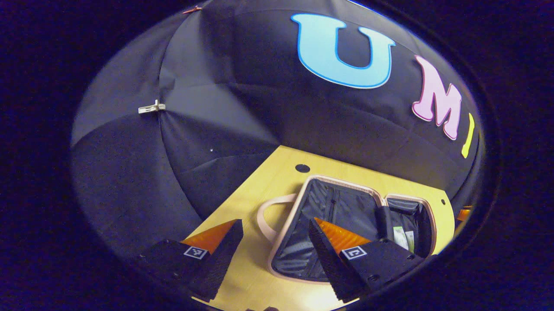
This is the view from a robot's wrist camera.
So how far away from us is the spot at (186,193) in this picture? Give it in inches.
Roughly 19 inches

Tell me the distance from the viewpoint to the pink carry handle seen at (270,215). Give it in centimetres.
Roughly 32 centimetres

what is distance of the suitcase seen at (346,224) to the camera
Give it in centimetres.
Roughly 25 centimetres

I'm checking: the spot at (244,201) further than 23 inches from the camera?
Nope

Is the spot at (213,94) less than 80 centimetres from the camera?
Yep

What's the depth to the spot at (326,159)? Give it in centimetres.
Roughly 60 centimetres

